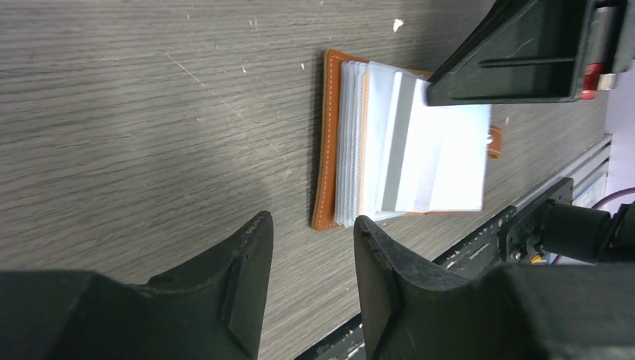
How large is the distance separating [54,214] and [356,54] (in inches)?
6.65

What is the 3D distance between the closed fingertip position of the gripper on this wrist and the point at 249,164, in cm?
4.5

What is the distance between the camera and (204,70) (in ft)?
0.475

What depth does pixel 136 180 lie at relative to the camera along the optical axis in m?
0.136

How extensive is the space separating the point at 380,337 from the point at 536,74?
0.192 meters

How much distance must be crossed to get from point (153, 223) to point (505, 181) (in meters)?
0.341

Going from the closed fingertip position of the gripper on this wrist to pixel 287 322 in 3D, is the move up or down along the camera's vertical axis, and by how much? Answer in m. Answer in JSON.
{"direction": "down", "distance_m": 0.067}

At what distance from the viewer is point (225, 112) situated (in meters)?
0.154

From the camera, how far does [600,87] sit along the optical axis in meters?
0.178

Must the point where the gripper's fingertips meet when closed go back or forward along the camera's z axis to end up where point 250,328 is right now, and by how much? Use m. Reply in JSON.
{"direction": "back", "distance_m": 0.054}

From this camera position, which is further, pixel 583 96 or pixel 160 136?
pixel 583 96

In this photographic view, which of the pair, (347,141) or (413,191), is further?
(413,191)

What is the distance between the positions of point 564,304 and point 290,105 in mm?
157

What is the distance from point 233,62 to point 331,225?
10.6 cm

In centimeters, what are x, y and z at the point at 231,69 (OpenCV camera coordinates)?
(-4.0, -5.3, 15.2)

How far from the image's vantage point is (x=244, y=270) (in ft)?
0.285

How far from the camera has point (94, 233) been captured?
12.9cm

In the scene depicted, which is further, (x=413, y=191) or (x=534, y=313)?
(x=413, y=191)

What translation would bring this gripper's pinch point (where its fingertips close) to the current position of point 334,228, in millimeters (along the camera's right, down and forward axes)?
(13, 12, 57)

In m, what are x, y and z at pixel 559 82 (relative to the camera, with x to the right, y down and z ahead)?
(0.142, -0.058, 0.187)

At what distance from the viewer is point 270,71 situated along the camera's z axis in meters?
0.164

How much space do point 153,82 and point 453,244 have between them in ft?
0.904

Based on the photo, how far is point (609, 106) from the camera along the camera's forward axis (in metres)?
0.543

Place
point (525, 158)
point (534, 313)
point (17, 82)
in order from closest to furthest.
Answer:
point (534, 313) → point (17, 82) → point (525, 158)

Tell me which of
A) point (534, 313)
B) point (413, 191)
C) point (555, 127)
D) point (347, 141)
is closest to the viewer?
point (534, 313)

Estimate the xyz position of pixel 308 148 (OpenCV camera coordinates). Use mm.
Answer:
(-5, -19, 185)

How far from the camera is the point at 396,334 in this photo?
6.6 cm
